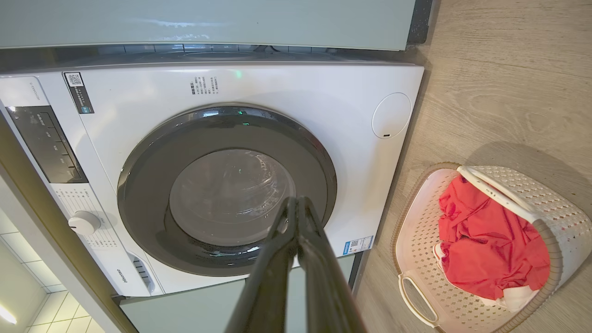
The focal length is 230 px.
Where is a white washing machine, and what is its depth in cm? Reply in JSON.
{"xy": [173, 140], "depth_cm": 42.0}
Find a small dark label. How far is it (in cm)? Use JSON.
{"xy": [72, 77], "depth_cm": 36.5}
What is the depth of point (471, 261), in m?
0.401
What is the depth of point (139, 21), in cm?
36.6
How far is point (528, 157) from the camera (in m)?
0.364
